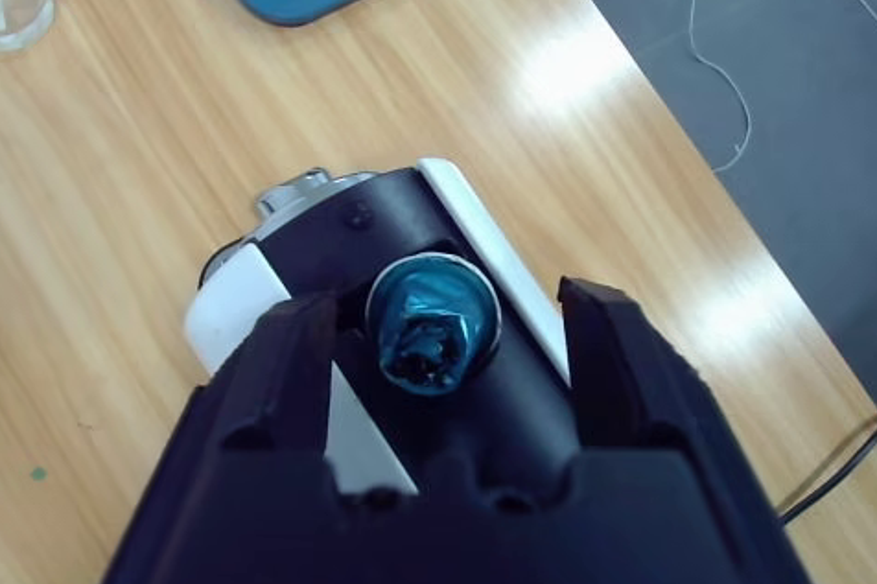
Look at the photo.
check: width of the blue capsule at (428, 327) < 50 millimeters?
yep
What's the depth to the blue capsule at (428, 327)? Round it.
13 centimeters
